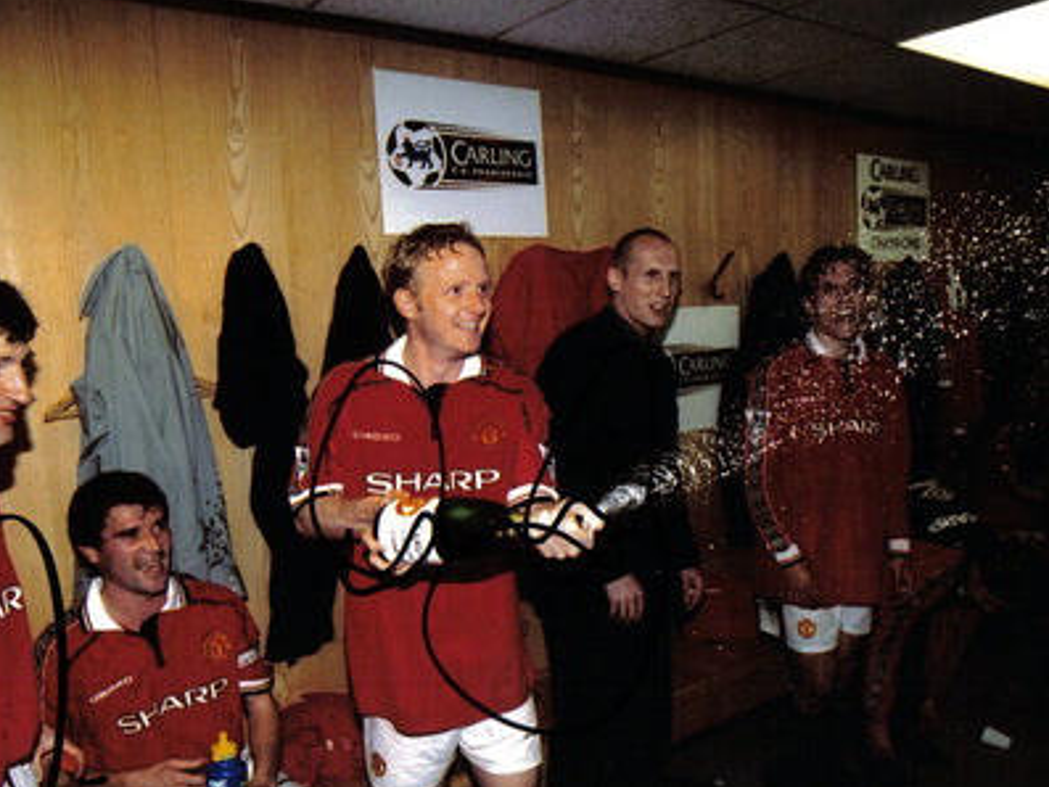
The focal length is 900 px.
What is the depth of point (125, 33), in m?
2.41
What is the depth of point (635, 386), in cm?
235.3
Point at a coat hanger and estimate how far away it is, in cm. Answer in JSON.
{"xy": [75, 410], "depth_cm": 241.0}
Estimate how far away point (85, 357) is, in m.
2.40
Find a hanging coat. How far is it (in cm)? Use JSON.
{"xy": [273, 434], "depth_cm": 261.8}
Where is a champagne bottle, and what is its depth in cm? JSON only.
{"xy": [450, 529], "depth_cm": 166.8}
